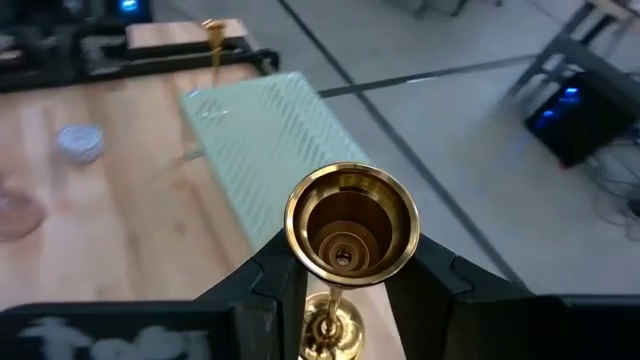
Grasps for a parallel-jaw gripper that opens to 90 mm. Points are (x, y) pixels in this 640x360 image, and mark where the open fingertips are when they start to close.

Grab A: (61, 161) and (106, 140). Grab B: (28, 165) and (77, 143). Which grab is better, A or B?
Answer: A

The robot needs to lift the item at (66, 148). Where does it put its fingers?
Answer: [[55, 158], [111, 142]]

